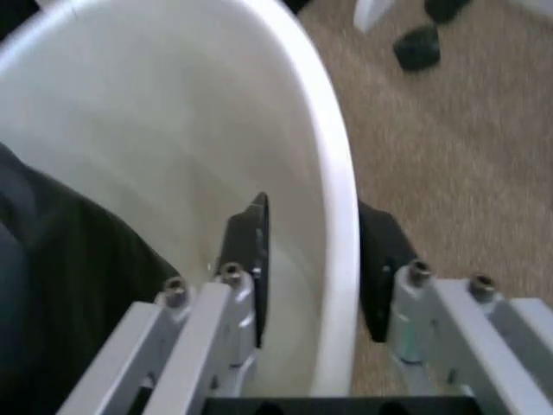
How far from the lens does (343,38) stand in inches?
17.92

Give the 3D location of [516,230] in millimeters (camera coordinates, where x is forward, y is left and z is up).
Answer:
(306, -270, -19)

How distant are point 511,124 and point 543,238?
0.112 meters

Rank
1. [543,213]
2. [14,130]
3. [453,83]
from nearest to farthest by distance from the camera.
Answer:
[14,130], [543,213], [453,83]

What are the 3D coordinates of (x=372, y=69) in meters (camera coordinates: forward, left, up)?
(0.423, -0.152, 0.157)

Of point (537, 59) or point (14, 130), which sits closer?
point (14, 130)

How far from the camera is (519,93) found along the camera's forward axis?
35.1cm

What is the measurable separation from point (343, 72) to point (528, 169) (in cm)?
25.3

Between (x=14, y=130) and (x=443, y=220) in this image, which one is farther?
(x=443, y=220)

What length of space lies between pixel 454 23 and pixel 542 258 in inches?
10.60

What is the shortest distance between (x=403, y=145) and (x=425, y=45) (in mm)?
123

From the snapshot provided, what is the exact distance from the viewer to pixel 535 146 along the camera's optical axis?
12.88 inches

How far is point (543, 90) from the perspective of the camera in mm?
344

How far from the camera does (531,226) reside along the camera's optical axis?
0.303 meters

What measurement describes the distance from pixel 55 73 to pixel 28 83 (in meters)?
0.014

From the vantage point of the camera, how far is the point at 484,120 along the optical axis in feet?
1.161

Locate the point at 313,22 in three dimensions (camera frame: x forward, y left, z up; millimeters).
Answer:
(480, -70, 239)

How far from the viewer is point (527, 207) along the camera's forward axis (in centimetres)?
31.0

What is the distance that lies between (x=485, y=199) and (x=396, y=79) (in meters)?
0.171

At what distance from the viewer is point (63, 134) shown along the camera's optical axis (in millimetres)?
164

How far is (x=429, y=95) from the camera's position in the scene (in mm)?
385

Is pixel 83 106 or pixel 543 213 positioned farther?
pixel 543 213

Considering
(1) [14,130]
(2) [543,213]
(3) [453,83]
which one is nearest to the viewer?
(1) [14,130]
